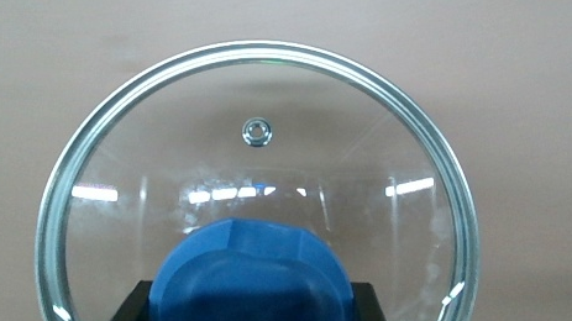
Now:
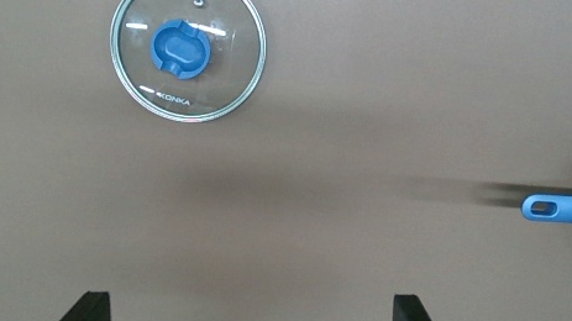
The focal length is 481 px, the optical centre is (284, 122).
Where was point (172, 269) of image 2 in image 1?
out of view
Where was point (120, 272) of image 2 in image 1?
out of view
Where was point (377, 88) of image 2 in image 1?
hidden
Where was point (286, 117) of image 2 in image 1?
hidden
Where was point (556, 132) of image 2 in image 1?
out of view
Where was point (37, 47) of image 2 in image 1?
out of view
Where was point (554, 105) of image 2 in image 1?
out of view
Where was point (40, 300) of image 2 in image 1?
out of view
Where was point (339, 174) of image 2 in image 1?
out of view
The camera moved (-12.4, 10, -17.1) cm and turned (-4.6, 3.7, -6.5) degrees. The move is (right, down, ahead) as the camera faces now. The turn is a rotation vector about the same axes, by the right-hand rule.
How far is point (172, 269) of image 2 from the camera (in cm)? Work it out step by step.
Match in image 1: out of view, so can't triangulate
Depth ≈ 60.5 cm
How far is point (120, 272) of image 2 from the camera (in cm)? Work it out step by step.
Match in image 1: out of view, so can't triangulate
Depth ≈ 60.4 cm
